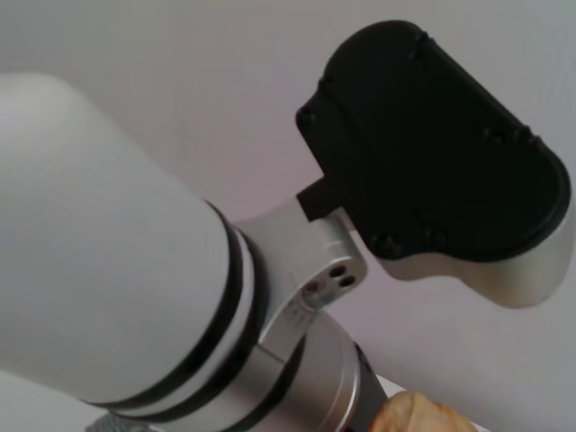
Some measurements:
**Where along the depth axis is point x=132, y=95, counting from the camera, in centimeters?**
Approximately 63.3 cm.

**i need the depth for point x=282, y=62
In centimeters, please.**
Around 49.8 cm.

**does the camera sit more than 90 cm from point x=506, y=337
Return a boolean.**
false

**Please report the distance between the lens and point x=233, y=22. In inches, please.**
About 20.2 in.

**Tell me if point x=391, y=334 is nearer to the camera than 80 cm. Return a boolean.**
true

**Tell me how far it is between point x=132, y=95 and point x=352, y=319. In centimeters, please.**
35.5 cm

